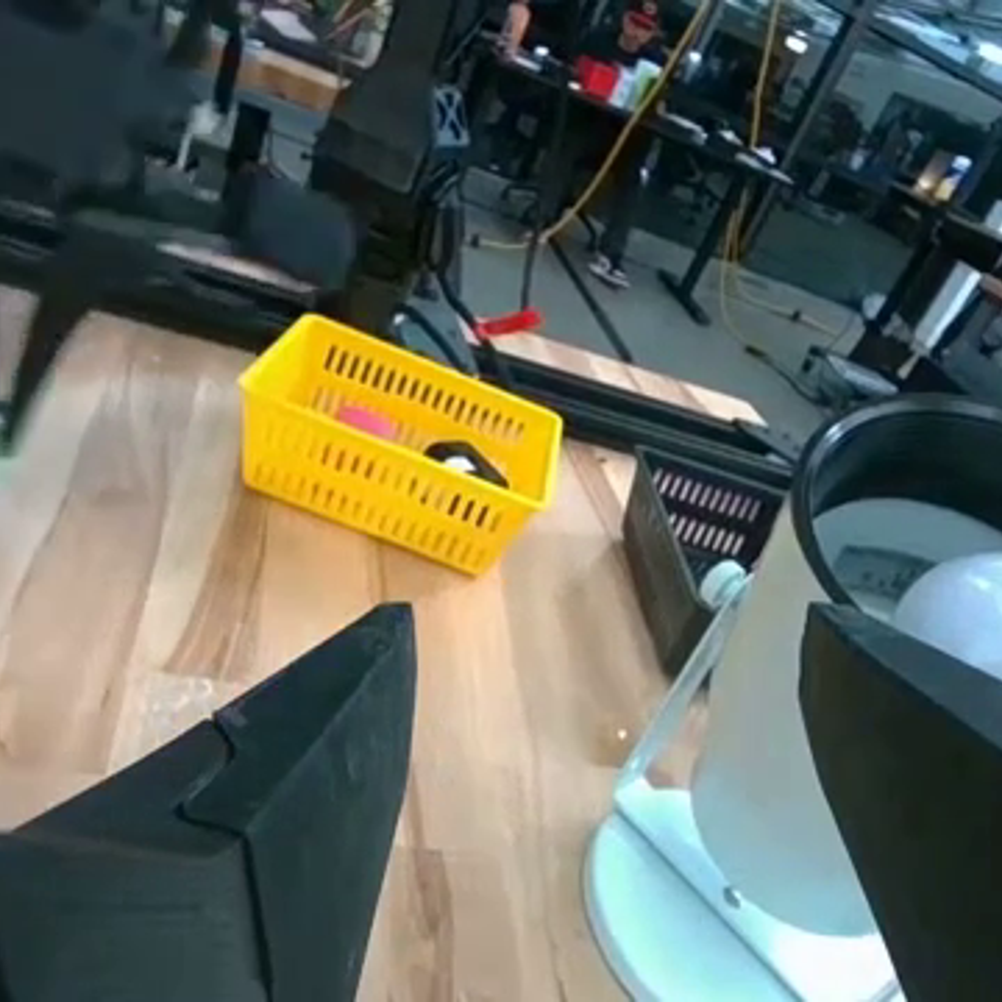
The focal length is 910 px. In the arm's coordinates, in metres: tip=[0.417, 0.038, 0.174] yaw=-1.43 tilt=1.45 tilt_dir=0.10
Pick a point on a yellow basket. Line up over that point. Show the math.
Yellow basket: at (363, 477)
Spot straight below the gripper: below the image
Offset right in the image ≈ -0.049 m
Offset up in the image ≈ 0.288 m
Image right, in the arm's axes = (cos(yaw), sin(yaw)) = (cos(-1.43), sin(-1.43)) = (0.140, -0.990)
Image up, in the arm's axes = (-sin(yaw), cos(yaw)) = (0.990, 0.140)
Move = offset right · image right + offset up · image up = -0.049 · (0.140, -0.990) + 0.288 · (0.990, 0.140) = (0.278, 0.089) m
New position = tip + move = (0.417, 0.038) + (0.278, 0.089) = (0.695, 0.127) m
Length of the move = √(0.278² + 0.089²) = 0.292 m
Lined up before the move (within 0.02 m)? 0.292 ≥ 0.02, so no
